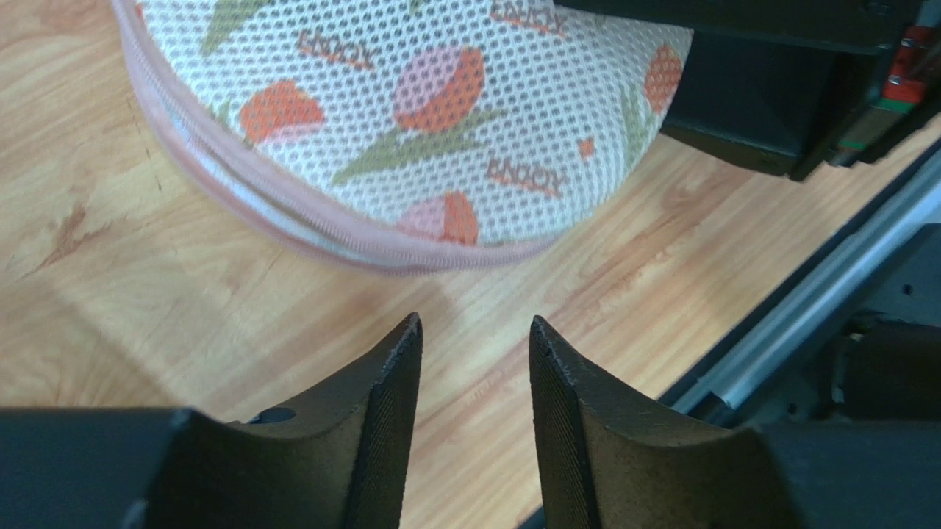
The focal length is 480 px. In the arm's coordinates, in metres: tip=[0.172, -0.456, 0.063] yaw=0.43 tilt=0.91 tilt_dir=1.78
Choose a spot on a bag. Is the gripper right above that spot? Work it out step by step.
Bag: pixel (409, 131)
Spot straight below the gripper: (440, 315)
Gap right in the picture ≈ -0.023 m
Gap up in the picture ≈ 0.055 m
Picture right, in the arm's axes = (cos(yaw), sin(yaw)) = (cos(0.43), sin(0.43)) = (0.909, 0.417)
Picture up, in the arm's axes = (-sin(yaw), cos(yaw)) = (-0.417, 0.909)
Move = gap right * picture right + gap up * picture up = -0.023 * (0.909, 0.417) + 0.055 * (-0.417, 0.909) = (-0.044, 0.040) m
Target = tip + move = (0.172, -0.456) + (-0.044, 0.040) = (0.128, -0.416) m
Distance to move = sqrt((-0.044)^2 + 0.040^2) = 0.059 m
Lined up (within 0.02 m)? 0.059 >= 0.02, so no
